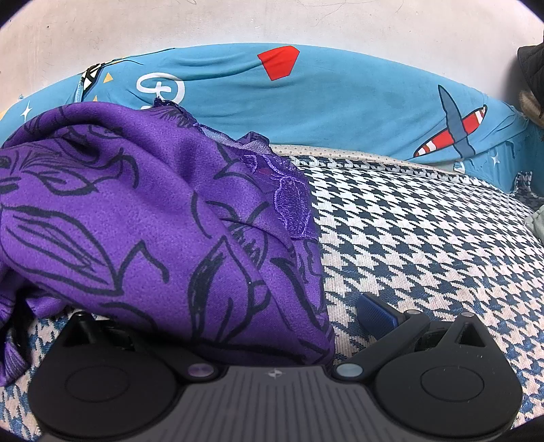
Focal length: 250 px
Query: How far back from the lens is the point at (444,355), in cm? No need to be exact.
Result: 5 centimeters.
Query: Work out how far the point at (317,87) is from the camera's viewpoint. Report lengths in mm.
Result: 302 millimeters.
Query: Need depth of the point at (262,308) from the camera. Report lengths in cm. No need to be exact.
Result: 8 centimeters.
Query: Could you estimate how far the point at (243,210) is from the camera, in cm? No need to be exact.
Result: 10 centimeters.
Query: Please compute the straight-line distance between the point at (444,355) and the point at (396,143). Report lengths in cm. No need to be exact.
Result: 35 centimeters.
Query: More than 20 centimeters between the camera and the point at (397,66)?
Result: Yes.
